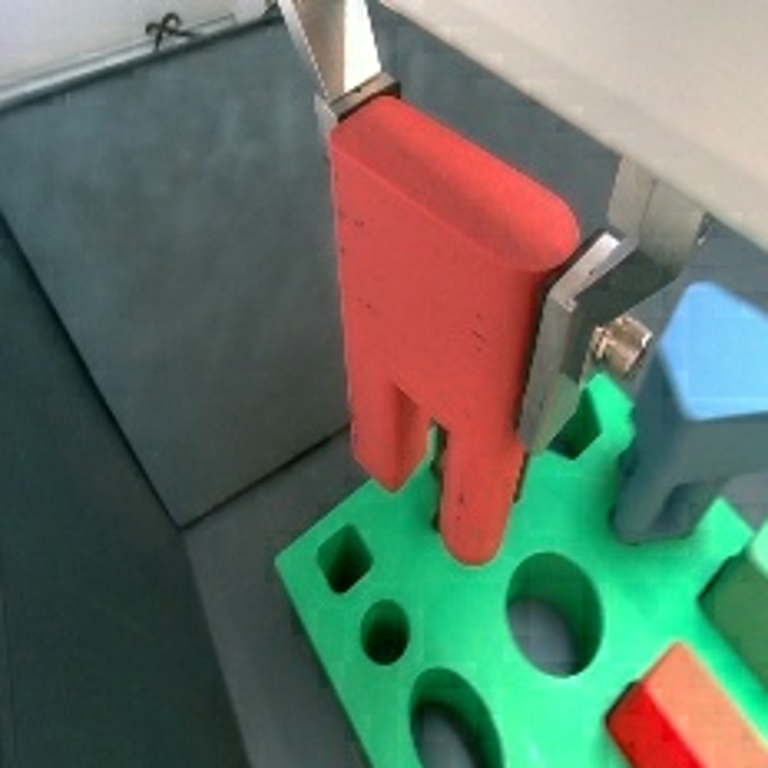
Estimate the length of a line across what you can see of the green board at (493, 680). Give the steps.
Real size ≈ 20.4 cm
Edges: (361, 745), (713, 574)
Size in pixels = √((713 − 361)² + (745 − 574)²) = 391 px
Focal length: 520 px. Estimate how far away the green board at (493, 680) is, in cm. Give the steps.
Distance = focal length × real size ÷ size in pixels = 520 × 20.4 ÷ 391 = 27.1 cm
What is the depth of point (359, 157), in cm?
12.9
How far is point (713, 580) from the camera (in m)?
0.281
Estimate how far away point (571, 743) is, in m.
0.249
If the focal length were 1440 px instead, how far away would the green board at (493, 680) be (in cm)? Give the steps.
Distance = focal length × real size ÷ size in pixels = 1440 × 20.4 ÷ 391 = 75.1 cm
